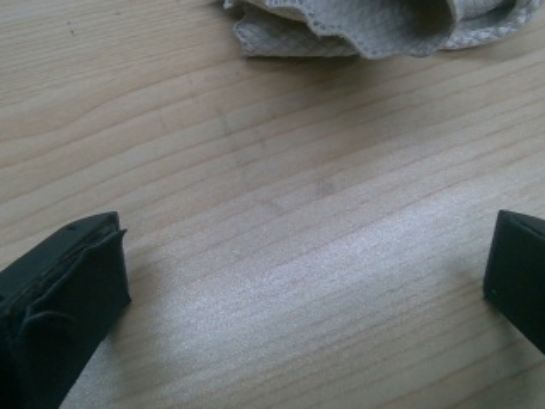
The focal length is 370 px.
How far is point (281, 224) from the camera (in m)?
0.108
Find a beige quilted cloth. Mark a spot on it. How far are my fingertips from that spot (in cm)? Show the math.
Where the fingertips would meet: at (297, 229), depth ≈ 11.4 cm
Beige quilted cloth: at (286, 28), depth ≈ 13.1 cm
Forward = object depth - fingertip depth = 13.1 - 11.4 = 1.7 cm
Right of the fingertips ≈ -0.2 cm
Down from the fingertips ≈ -7.0 cm
Total distance = √(forward² + right² + down²) = √(1.7² + (-0.2)² + (-7.0)²) = 7.2 cm
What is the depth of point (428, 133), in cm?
12.1
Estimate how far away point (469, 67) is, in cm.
13.3
